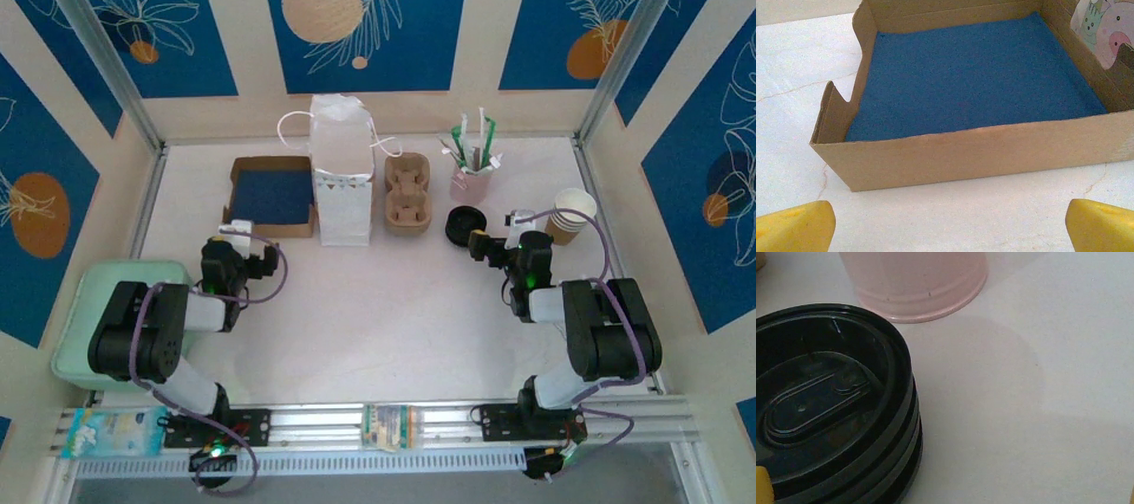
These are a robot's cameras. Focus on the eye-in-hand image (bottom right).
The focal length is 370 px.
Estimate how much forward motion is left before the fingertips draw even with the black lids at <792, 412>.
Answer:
4.9 centimetres.
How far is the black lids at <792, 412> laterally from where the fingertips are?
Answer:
Left by 6.3 centimetres.
